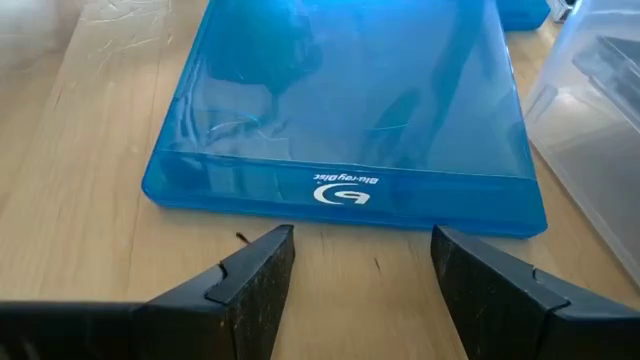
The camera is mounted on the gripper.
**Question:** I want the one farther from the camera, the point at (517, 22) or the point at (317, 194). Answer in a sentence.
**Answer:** For the point at (517, 22) versus the point at (317, 194), the deeper object is the point at (517, 22).

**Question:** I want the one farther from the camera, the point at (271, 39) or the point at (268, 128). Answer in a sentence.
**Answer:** For the point at (271, 39) versus the point at (268, 128), the deeper object is the point at (271, 39).

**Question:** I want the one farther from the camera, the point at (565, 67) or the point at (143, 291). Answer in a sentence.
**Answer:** For the point at (565, 67) versus the point at (143, 291), the deeper object is the point at (565, 67).

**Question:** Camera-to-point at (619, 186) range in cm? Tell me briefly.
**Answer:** The point at (619, 186) lies at roughly 11.7cm from the camera.

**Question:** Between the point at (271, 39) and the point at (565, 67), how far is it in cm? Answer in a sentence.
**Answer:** The segment joining the point at (565, 67) and the point at (271, 39) has a length of 12.0cm.

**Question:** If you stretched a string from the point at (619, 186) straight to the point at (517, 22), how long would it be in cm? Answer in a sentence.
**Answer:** The actual distance between the point at (619, 186) and the point at (517, 22) is close to 11.0cm.

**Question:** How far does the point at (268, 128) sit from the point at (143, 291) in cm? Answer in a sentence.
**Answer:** The vector from the point at (143, 291) to the point at (268, 128) has a length of 6.8cm.

